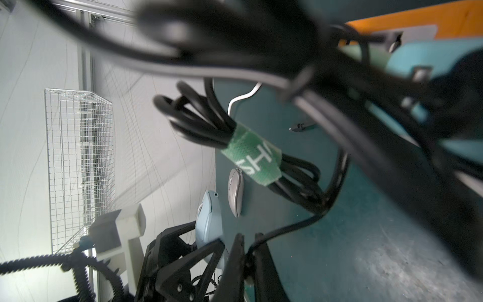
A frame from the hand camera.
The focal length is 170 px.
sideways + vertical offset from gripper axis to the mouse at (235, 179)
2.6 cm left; 14.0 cm down

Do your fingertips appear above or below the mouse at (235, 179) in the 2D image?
below

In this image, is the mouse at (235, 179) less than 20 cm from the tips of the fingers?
no

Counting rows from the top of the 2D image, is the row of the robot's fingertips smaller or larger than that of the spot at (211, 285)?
smaller

